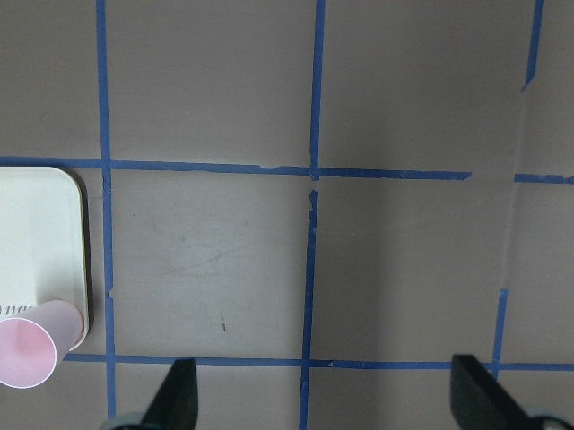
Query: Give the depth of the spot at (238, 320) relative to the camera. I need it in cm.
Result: Roughly 51.2 cm.
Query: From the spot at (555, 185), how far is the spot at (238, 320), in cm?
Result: Just about 41.5 cm.
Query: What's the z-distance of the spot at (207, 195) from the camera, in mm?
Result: Around 487 mm.
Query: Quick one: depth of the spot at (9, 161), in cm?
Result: Its depth is about 47.6 cm.
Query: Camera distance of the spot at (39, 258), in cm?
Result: The camera is 49.1 cm from the spot at (39, 258).
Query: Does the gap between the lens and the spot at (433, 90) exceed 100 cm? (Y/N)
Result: N
